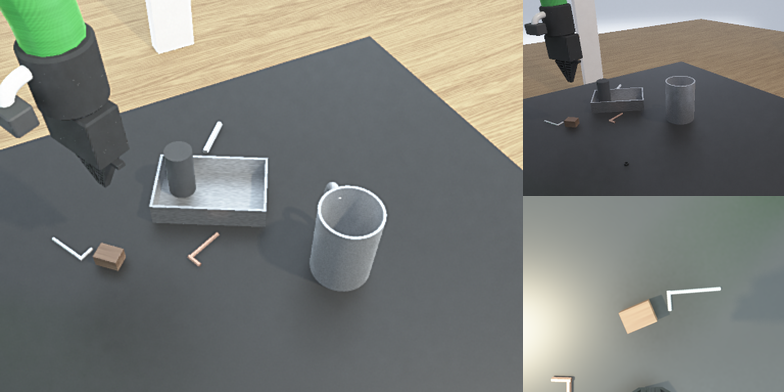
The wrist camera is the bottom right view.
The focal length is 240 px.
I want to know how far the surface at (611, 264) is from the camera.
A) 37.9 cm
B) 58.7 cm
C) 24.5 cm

C

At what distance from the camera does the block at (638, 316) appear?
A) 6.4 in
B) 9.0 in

B

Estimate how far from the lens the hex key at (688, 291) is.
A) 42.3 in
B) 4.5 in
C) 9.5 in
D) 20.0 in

C

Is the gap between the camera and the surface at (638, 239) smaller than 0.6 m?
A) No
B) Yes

B

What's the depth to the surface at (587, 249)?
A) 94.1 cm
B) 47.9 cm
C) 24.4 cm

C

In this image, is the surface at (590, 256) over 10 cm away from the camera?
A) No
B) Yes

B

